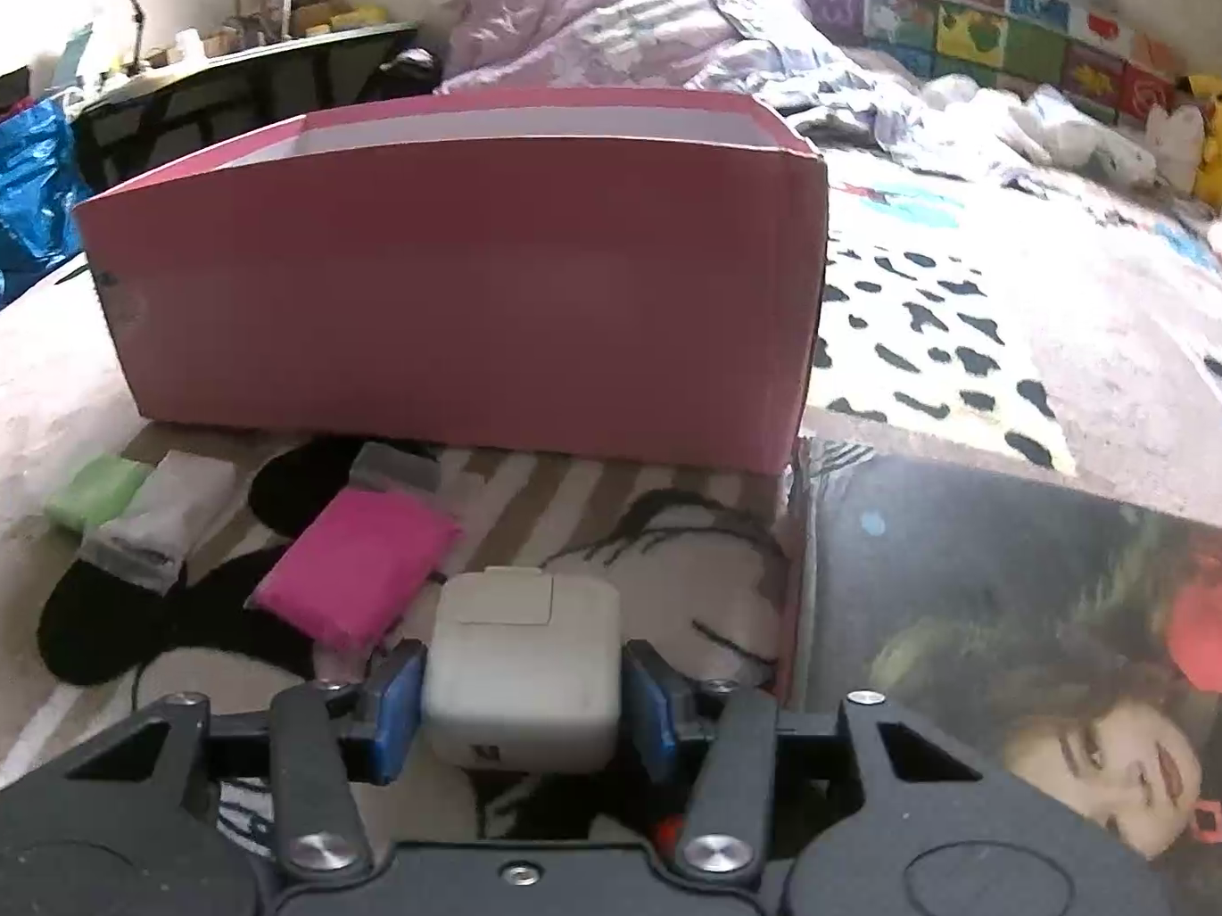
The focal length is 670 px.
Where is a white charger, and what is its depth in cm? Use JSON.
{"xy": [525, 651], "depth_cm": 12.1}
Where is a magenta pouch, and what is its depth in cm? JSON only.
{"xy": [367, 554], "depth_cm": 18.9}
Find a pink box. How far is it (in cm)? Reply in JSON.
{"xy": [590, 272], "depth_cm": 18.3}
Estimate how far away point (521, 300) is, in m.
0.194
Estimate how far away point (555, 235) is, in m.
0.177
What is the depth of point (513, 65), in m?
0.986
